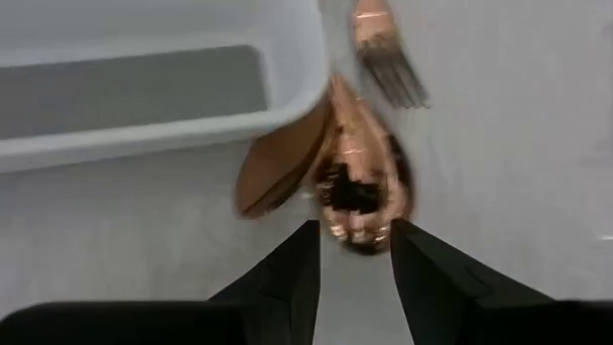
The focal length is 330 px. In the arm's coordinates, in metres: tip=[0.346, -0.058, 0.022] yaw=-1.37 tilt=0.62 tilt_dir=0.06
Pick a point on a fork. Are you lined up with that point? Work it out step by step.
Fork: pixel (388, 63)
Spot straight below the gripper: (343, 237)
Error right in the image: about 0.021 m
Error up in the image: about 0.079 m
Image right, in the arm's axes = (cos(yaw), sin(yaw)) = (cos(-1.37), sin(-1.37)) = (0.199, -0.980)
Image up, in the arm's axes = (-sin(yaw), cos(yaw)) = (0.980, 0.199)
Move = error right * image right + error up * image up = 0.021 * (0.199, -0.980) + 0.079 * (0.980, 0.199) = (0.082, -0.005) m
Target = tip + move = (0.346, -0.058) + (0.082, -0.005) = (0.428, -0.063) m
Distance to move = sqrt(0.082^2 + (-0.005)^2) = 0.082 m
Lined up (within 0.02 m)? 0.082 >= 0.02, so no
